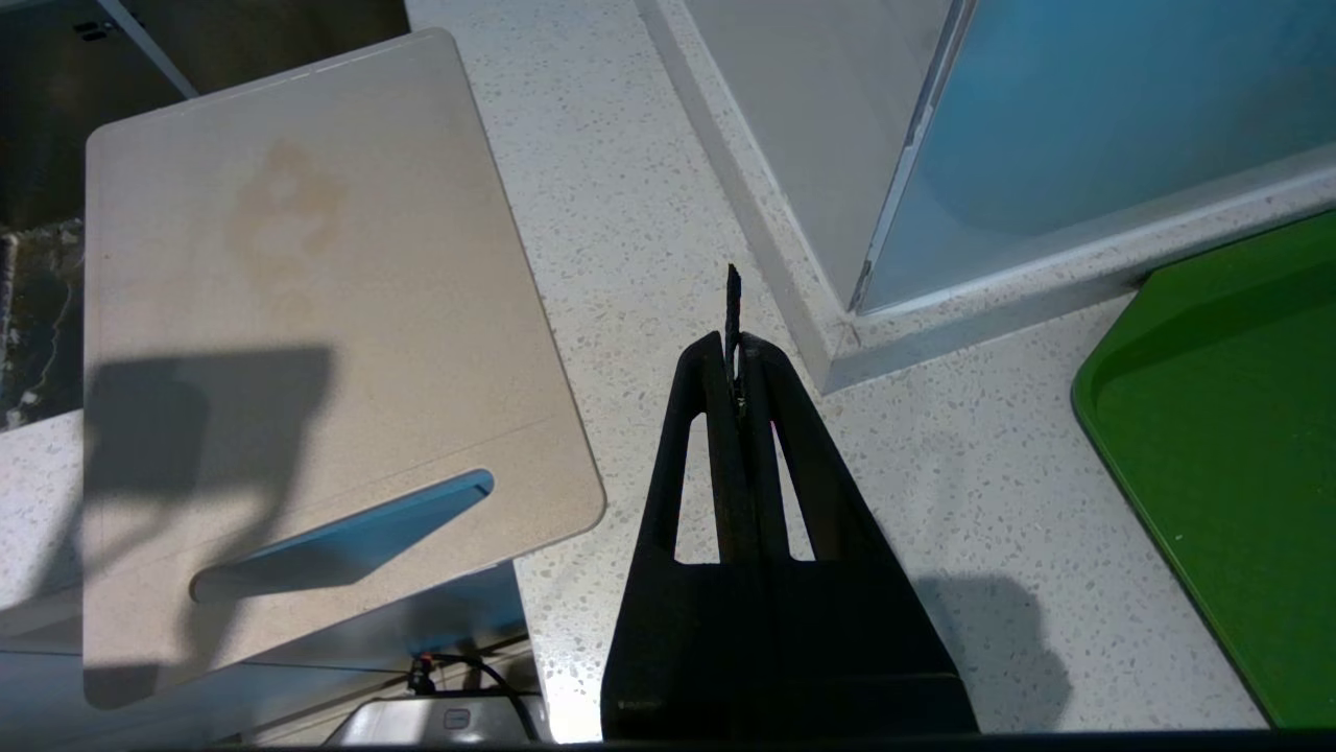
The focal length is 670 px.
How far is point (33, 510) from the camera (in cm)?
33.4
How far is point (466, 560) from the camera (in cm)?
31.8
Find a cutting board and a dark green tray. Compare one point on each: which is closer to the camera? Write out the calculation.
Cutting board: at (302, 345), depth ≈ 36.8 cm
Dark green tray: at (1221, 440), depth ≈ 32.6 cm
Compare the depths: 32.6 < 36.8
Answer: dark green tray
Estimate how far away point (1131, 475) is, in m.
0.321
